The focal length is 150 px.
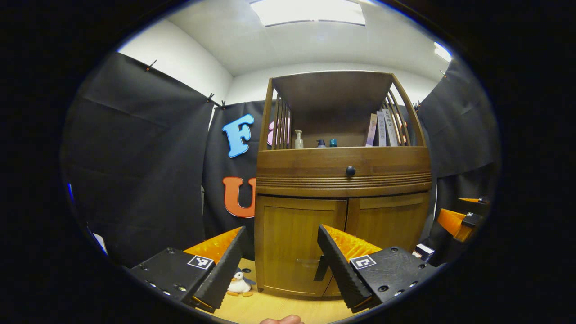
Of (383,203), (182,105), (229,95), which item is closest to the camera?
(383,203)

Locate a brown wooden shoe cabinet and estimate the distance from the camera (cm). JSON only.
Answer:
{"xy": [341, 179], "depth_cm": 33.9}

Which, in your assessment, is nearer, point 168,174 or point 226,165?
point 168,174

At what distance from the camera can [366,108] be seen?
633 millimetres

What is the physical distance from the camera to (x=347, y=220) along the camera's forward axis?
1.053ft

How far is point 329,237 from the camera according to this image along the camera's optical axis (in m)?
0.112

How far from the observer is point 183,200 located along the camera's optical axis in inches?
25.73

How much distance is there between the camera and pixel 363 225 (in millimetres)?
305

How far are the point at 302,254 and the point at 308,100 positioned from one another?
737 mm

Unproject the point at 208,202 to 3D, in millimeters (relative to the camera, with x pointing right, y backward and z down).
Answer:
(-503, -810, 277)

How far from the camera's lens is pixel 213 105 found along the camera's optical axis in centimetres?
93.7

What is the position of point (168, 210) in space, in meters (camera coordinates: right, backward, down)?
(-0.643, -0.549, 0.286)

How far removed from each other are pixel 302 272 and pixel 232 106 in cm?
122.0

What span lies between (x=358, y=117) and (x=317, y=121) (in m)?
0.237

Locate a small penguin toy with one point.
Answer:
[239, 284]

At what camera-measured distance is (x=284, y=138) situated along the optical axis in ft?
2.149

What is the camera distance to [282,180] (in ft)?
1.253

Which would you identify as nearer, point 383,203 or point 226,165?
point 383,203

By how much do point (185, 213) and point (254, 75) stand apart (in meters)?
2.152
